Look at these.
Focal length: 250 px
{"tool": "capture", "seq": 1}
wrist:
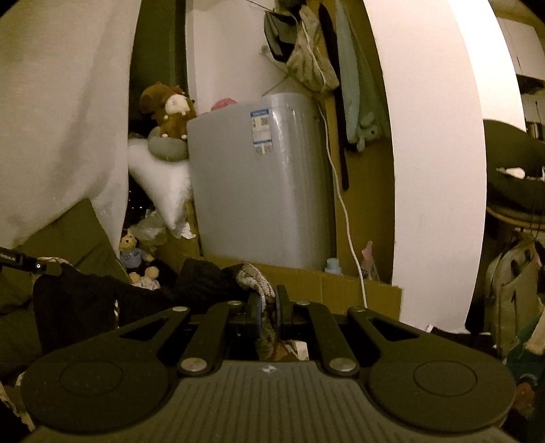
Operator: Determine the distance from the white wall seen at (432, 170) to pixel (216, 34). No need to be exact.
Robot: Approximately 1488mm.
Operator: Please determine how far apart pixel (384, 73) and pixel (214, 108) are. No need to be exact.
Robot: Approximately 1033mm.
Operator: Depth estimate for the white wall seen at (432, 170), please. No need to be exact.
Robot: Approximately 466mm.
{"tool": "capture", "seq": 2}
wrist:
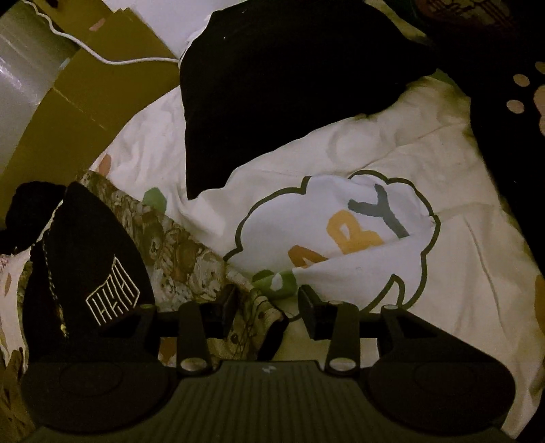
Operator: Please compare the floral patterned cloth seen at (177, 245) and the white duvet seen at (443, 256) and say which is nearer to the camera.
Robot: The white duvet.
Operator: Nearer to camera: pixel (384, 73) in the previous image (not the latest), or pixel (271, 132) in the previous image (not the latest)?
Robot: Pixel (384, 73) in the previous image (not the latest).
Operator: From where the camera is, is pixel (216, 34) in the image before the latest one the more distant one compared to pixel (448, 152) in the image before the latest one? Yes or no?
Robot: Yes.
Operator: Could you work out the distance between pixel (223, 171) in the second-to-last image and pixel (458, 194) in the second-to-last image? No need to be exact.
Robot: Approximately 730mm.
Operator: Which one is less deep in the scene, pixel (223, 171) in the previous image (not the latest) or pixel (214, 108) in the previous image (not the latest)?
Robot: Pixel (223, 171) in the previous image (not the latest).
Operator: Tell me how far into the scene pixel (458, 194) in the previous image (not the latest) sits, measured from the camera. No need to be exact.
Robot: Approximately 446mm.
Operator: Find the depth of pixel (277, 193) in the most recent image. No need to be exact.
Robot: Approximately 173mm.
